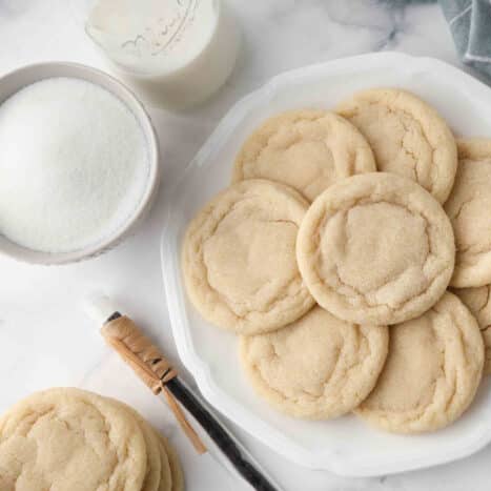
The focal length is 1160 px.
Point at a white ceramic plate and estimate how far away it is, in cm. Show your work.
Pixel: (350, 431)
Edge pixels: (325, 469), (429, 59)
Span in pixels = sqrt((429 - 325)^2 + (469 - 59)^2) = 423 px
True span: about 26.6 cm
Distance from the camera = focal length * true span / span in pixels = 1160 * 26.6 / 423 = 72.9 cm
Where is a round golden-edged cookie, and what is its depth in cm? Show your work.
Pixel: (376, 250)
Edge pixels: (297, 240), (452, 259)
Span in pixels = sqrt((452 - 297)^2 + (259 - 240)^2) = 156 px
True span: about 9.5 cm
Distance from the camera = focal length * true span / span in pixels = 1160 * 9.5 / 156 = 70.6 cm
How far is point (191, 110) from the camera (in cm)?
77.2
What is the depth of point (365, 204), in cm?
71.0
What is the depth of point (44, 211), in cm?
68.5
